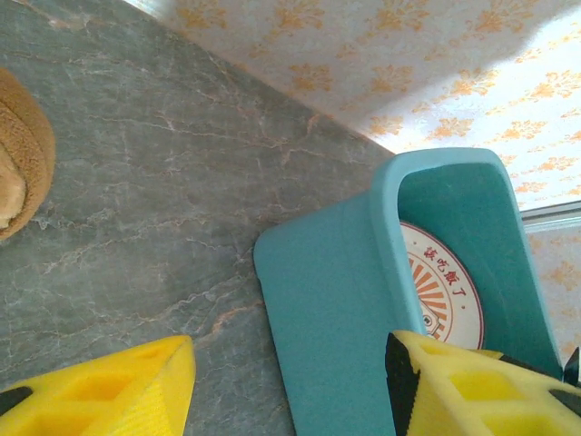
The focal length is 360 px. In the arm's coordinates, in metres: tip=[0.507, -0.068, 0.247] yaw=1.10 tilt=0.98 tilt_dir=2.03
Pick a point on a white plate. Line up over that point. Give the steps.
White plate: at (447, 291)
Spot straight below the gripper: (89, 332)
Offset right in the image ≈ 0.315 m
Offset up in the image ≈ 0.035 m
Image right, in the arm's axes = (cos(yaw), sin(yaw)) = (cos(1.10), sin(1.10)) = (0.454, 0.891)
Image up, in the arm's axes = (-sin(yaw), cos(yaw)) = (-0.891, 0.454)
Move = offset right × image right + offset up × image up = 0.315 × (0.454, 0.891) + 0.035 × (-0.891, 0.454) = (0.112, 0.297) m
New position = tip + move = (0.507, -0.068) + (0.112, 0.297) = (0.619, 0.229) m
Distance to move = √(0.112² + 0.297²) = 0.317 m
Lined up already (within 0.02 m)? 0.317 ≥ 0.02, so no
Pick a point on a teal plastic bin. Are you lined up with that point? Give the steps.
Teal plastic bin: at (333, 272)
Spot straight below the gripper: (89, 332)
Offset right in the image ≈ 0.132 m
Offset up in the image ≈ 0.041 m
Image right, in the arm's axes = (cos(yaw), sin(yaw)) = (cos(1.10), sin(1.10)) = (0.454, 0.891)
Image up, in the arm's axes = (-sin(yaw), cos(yaw)) = (-0.891, 0.454)
Move = offset right × image right + offset up × image up = 0.132 × (0.454, 0.891) + 0.041 × (-0.891, 0.454) = (0.023, 0.136) m
New position = tip + move = (0.507, -0.068) + (0.023, 0.136) = (0.530, 0.068) m
Distance to move = √(0.023² + 0.136²) = 0.138 m
Lined up (within 0.02 m)? 0.138 ≥ 0.02, so no
